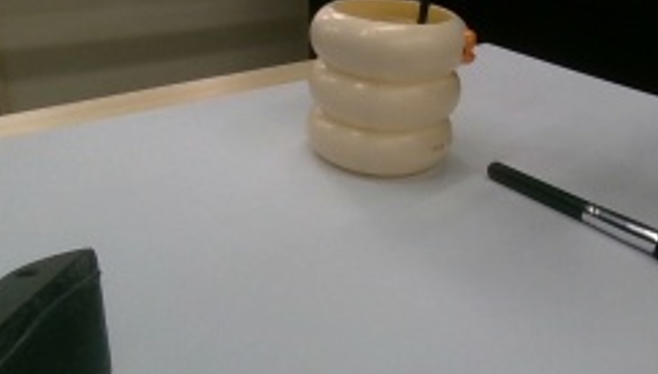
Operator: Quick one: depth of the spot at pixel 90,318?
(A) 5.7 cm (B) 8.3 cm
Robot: B
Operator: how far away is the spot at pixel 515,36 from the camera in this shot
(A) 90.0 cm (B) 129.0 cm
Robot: B
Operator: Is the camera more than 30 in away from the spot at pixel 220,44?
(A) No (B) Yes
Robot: B
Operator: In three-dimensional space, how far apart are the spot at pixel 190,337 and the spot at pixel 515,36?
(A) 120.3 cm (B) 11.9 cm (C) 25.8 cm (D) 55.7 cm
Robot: A
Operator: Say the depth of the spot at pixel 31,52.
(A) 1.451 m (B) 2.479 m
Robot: A
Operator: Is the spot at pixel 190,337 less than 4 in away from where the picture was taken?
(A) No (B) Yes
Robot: A
